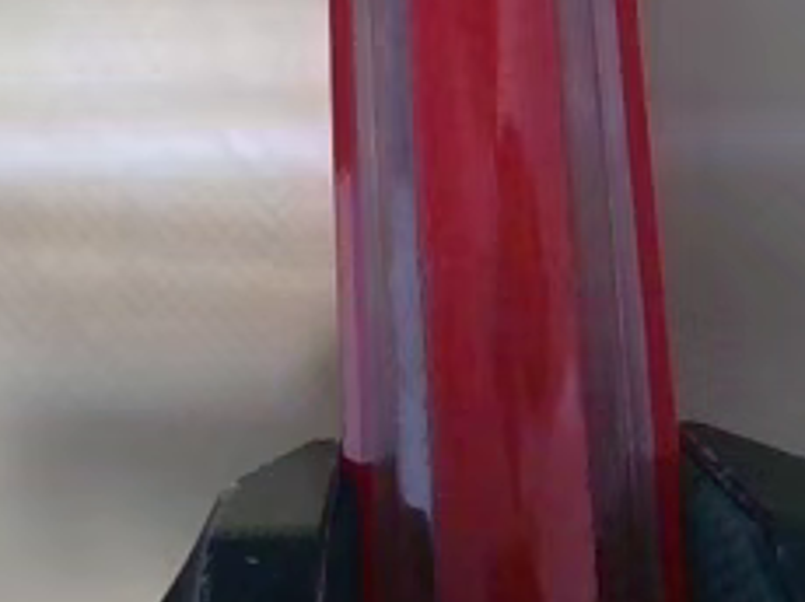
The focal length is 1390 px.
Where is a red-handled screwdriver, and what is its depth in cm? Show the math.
Pixel: (495, 456)
Opposite edges: (343, 430), (672, 413)
Size in pixels = √((672 - 343)² + (430 - 413)²) = 329 px
Real size ≈ 2.2 cm
Depth = focal length · real size / size in pixels = 1390 · 2.2 / 329 = 9.3 cm
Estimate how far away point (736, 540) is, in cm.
8.0
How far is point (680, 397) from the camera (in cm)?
11.3
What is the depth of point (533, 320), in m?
0.087
